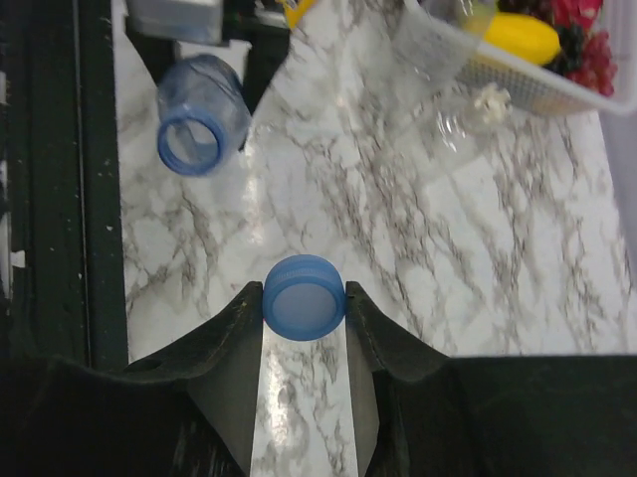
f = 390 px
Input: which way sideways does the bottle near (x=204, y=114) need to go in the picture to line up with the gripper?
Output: right
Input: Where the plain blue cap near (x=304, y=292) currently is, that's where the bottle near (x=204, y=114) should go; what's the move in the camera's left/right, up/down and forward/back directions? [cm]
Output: right: 4.7 centimetres, then down: 7.5 centimetres, then back: 4.0 centimetres
